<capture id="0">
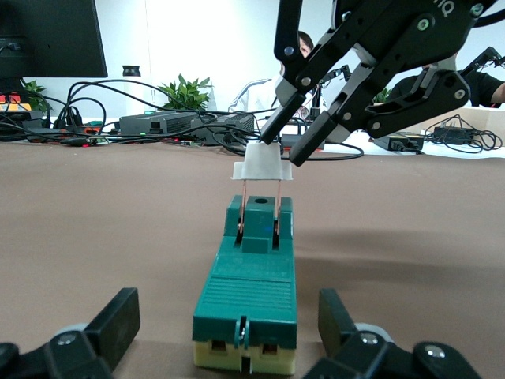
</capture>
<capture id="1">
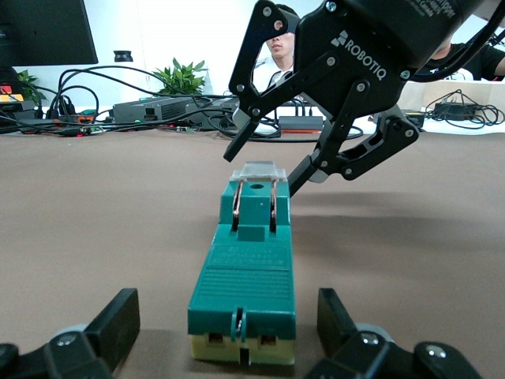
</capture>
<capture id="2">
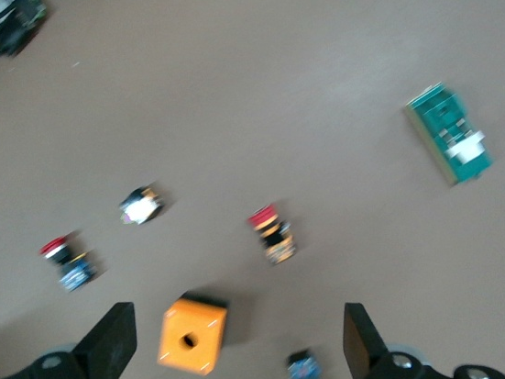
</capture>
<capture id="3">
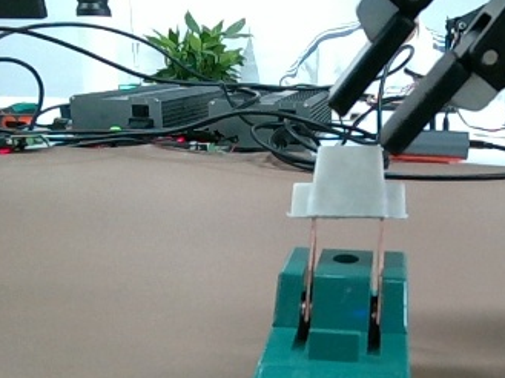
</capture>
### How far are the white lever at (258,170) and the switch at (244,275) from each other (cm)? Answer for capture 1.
9.5

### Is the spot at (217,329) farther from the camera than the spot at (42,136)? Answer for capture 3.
no

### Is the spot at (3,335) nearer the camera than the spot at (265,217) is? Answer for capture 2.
no

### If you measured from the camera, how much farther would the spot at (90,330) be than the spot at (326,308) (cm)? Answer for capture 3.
7.7

